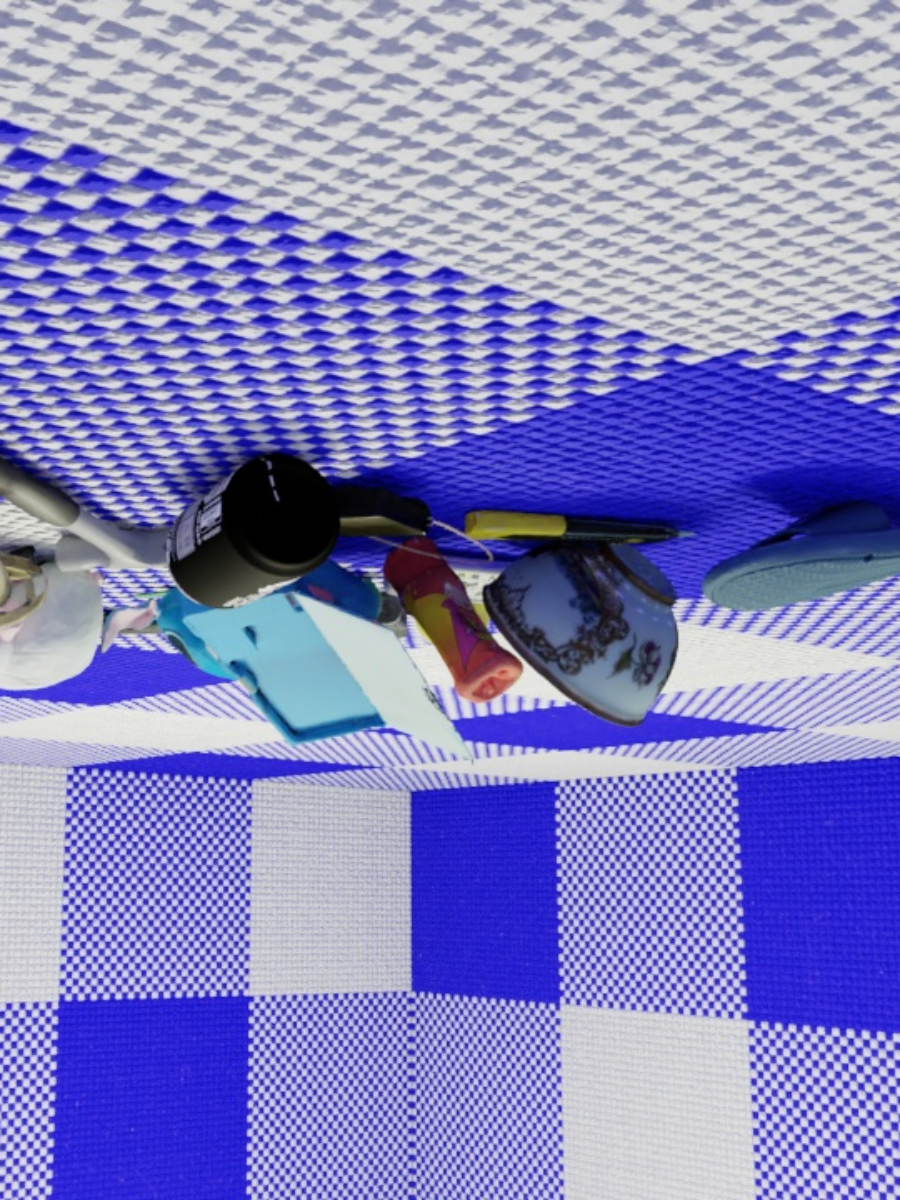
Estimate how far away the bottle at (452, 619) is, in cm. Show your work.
Endpoints: (395, 548), (502, 694)
Physical span ~ 13.8 cm
Span in pixels = sqrt((502 - 395)**2 + (694 - 548)**2) = 181 px
Focal length ~ 1530 px
Distance = focal length * physical span / span in pixels = 1530 * 13.8 / 181 = 116.7 cm
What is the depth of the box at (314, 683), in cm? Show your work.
Endpoints: (160, 600), (470, 756)
Physical span ~ 26.8 cm
Span in pixels = sqrt((470 - 160)**2 + (756 - 600)**2) = 347 px
Distance = focal length * physical span / span in pixels = 1530 * 26.8 / 347 = 118.2 cm
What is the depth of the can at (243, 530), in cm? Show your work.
Endpoints: (183, 592), (325, 478)
Physical span ~ 12.1 cm
Span in pixels = sqrt((325 - 183)**2 + (592 - 478)**2) = 182 px
Distance = focal length * physical span / span in pixels = 1530 * 12.1 / 182 = 101.7 cm
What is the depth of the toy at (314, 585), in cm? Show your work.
Endpoints: (106, 650), (398, 602)
Physical span ~ 24.1 cm
Span in pixels = sqrt((398 - 106)**2 + (650 - 602)**2) = 296 px
Distance = focal length * physical span / span in pixels = 1530 * 24.1 / 296 = 124.6 cm
